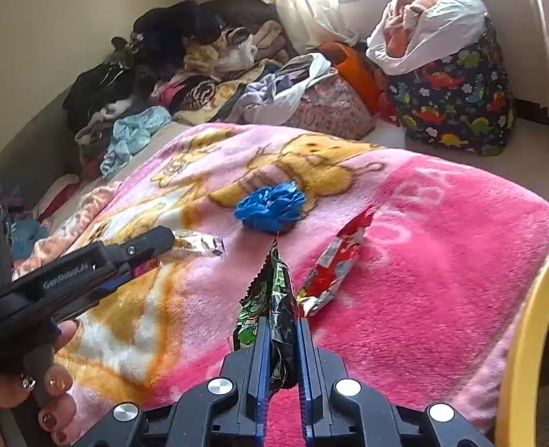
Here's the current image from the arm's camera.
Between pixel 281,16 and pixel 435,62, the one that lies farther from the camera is pixel 281,16.
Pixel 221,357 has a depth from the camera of 22 centimeters.
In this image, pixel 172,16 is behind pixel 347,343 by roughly 118 centimeters.
